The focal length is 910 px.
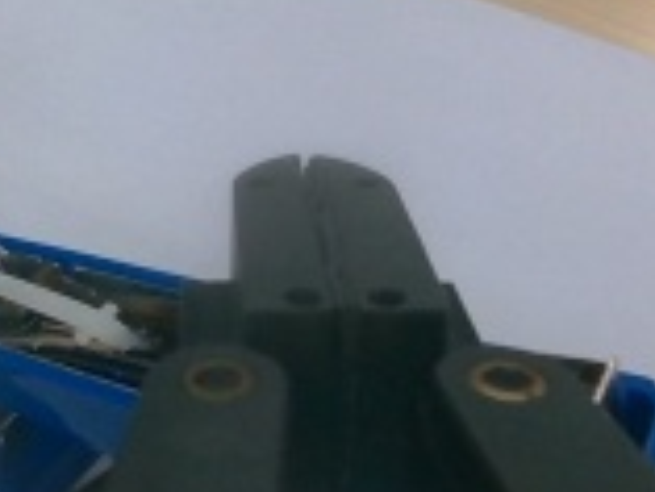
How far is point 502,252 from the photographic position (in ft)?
0.695

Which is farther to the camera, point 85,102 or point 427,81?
point 427,81

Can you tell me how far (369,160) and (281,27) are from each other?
64mm

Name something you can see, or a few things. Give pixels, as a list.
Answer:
- blue cover (640, 414)

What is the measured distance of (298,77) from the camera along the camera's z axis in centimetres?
25.1

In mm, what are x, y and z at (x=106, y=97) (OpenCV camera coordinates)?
(-59, -39, 234)

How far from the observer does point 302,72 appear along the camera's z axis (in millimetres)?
253

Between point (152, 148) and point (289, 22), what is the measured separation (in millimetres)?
73

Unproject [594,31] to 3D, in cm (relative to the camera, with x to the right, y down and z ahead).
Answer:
(9.5, -7.8, 33.5)

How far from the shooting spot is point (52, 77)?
237mm

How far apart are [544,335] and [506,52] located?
11.0 cm

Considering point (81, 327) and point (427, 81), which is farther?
point (427, 81)

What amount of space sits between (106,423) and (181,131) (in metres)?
0.122

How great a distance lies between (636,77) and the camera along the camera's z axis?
0.895 ft

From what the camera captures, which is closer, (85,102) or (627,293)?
(627,293)

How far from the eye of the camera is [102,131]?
22.4 centimetres

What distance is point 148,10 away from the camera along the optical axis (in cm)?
26.7

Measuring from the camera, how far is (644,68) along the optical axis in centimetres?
27.7
